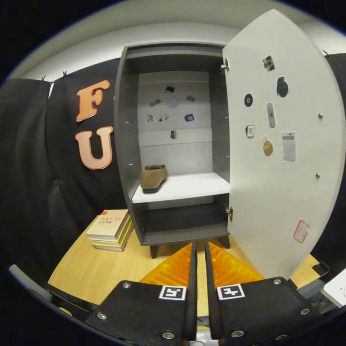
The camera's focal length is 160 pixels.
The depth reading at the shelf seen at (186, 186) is 554 mm.
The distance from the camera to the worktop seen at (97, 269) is 478 mm.
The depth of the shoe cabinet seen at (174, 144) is 731 mm.
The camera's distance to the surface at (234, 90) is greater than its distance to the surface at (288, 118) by 179 mm.
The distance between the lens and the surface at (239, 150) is 408 mm.
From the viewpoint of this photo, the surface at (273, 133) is 255 mm away.
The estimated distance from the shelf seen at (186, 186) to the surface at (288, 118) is 416 mm.
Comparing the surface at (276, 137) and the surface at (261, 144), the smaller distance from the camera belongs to the surface at (276, 137).
